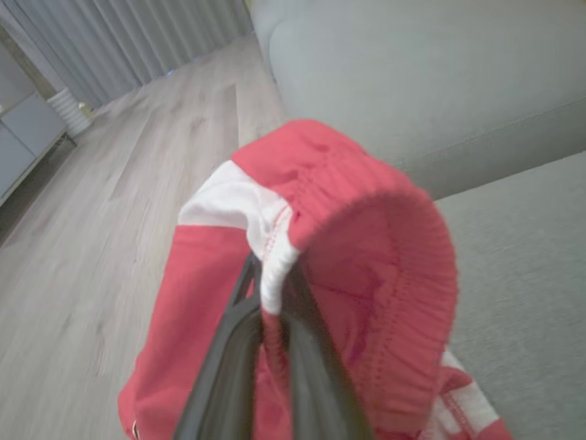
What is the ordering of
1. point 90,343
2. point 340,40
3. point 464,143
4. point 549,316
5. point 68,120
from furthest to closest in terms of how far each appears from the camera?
point 68,120 > point 90,343 > point 340,40 > point 464,143 > point 549,316

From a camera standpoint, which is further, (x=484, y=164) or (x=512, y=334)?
(x=484, y=164)

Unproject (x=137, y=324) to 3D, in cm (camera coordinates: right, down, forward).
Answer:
(-46.0, 30.8, 83.0)

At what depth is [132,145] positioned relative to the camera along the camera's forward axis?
194.2 centimetres

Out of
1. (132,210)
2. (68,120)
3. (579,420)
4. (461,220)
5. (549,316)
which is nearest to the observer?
(579,420)

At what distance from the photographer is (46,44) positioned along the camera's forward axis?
2.819 meters

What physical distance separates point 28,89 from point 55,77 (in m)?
0.469

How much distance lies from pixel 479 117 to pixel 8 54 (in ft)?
11.869

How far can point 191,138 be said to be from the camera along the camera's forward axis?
1.640m

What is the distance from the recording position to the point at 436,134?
1.388ft

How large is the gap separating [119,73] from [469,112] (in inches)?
145.99

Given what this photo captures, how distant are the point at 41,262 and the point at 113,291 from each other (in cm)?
63.2

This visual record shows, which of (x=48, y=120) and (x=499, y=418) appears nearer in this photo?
(x=499, y=418)

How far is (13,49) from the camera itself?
2.259 m

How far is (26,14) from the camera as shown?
2633 millimetres

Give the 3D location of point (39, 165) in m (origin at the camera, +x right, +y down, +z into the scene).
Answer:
(-2.259, -0.494, 2.461)

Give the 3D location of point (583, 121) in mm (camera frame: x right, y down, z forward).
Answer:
(374, -127, 399)

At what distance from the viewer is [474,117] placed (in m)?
0.419

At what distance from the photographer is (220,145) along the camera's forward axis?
1457mm

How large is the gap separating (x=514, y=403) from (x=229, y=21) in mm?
3642

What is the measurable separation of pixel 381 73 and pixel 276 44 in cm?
66.6

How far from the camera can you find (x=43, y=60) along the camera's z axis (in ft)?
9.208
